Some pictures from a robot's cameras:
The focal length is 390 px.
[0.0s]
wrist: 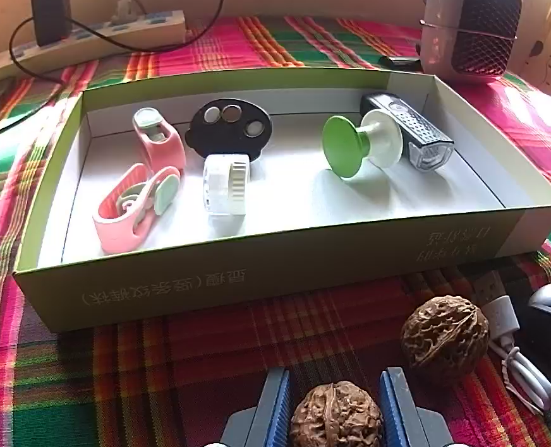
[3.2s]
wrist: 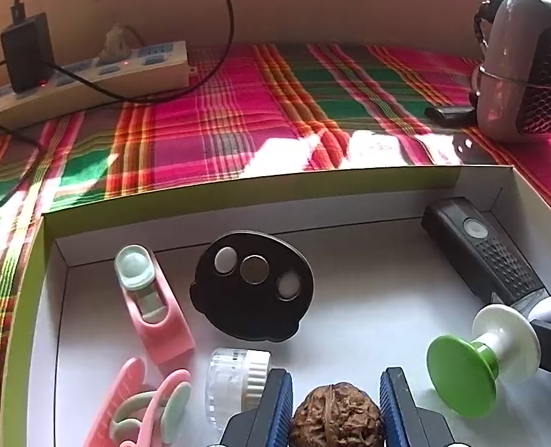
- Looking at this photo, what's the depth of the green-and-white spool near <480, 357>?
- Depth: 10.7 cm.
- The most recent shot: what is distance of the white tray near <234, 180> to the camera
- Depth: 16.4 cm.
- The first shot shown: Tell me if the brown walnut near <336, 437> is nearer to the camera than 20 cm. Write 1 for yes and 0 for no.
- 1
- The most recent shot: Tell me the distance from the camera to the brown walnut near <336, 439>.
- The depth is 9.2 cm.
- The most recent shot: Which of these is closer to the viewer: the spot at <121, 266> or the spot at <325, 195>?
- The spot at <121, 266> is the nearer one.
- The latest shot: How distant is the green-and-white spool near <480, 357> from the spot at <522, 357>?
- About 2.1 cm, straight-line.
